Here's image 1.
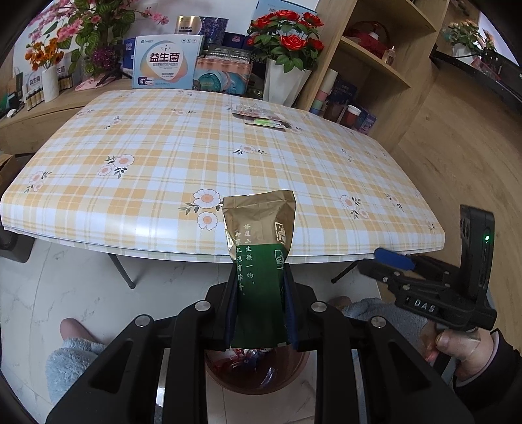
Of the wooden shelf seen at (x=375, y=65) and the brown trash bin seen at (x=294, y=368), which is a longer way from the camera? wooden shelf
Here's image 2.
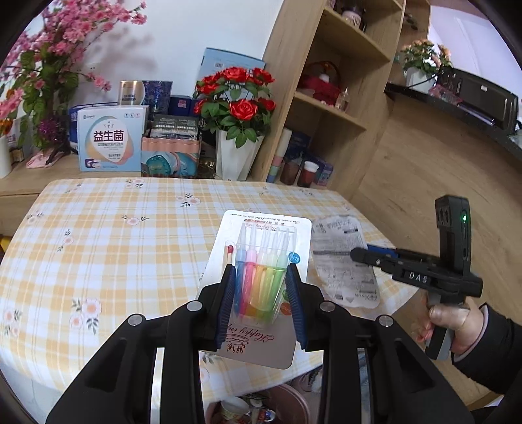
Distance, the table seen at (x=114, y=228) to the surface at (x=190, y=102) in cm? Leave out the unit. 60.9
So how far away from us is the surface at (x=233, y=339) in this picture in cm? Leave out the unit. 10.7
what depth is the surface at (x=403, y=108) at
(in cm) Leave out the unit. 65.4
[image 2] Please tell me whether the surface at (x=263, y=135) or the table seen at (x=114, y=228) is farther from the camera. surface at (x=263, y=135)
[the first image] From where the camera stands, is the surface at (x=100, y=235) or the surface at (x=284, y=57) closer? surface at (x=100, y=235)
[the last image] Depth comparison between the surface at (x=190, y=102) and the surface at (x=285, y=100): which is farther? surface at (x=190, y=102)
